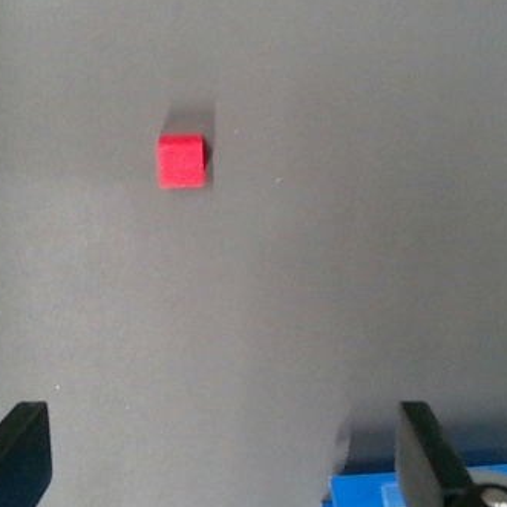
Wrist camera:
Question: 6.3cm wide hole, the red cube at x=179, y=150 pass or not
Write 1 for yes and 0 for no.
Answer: 1

